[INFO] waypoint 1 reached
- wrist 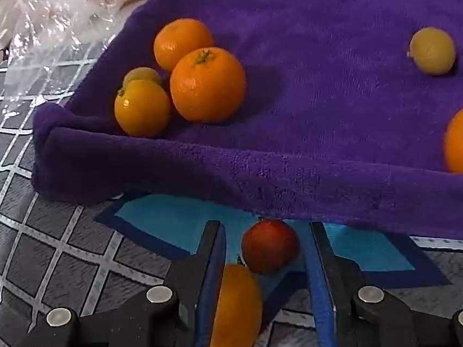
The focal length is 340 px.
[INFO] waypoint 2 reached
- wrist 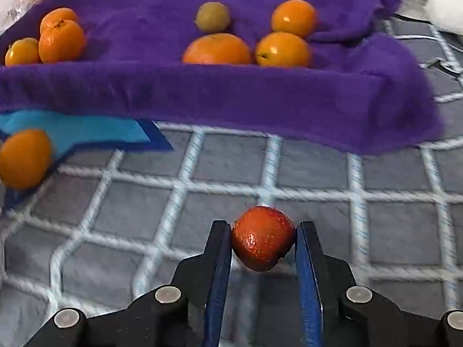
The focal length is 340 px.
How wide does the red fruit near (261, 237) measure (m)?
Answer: 0.022
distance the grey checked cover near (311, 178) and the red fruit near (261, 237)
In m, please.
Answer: 0.061
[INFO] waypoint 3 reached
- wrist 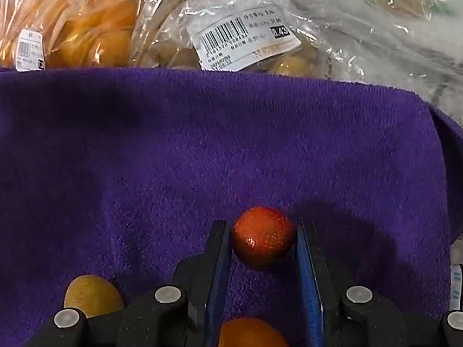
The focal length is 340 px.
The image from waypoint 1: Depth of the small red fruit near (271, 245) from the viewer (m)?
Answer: 0.125
